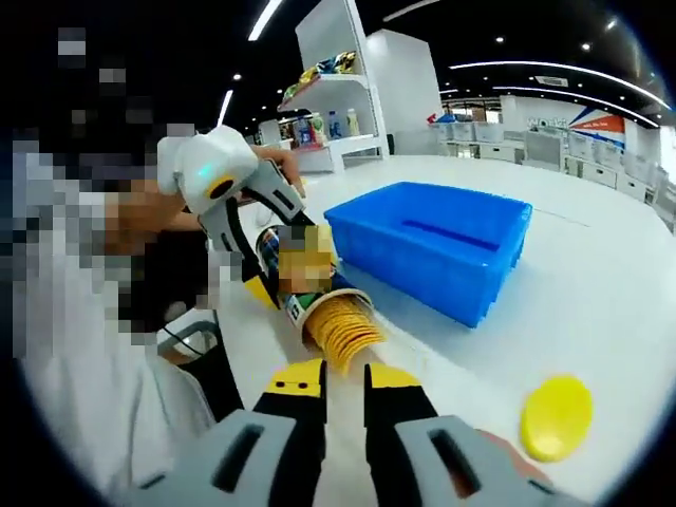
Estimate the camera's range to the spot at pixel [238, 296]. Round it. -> around 29 cm
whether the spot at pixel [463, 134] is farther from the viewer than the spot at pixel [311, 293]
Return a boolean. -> true
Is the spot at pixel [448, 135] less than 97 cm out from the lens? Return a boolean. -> false
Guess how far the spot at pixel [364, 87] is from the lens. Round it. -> around 96 cm
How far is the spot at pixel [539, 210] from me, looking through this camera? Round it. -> around 33 cm
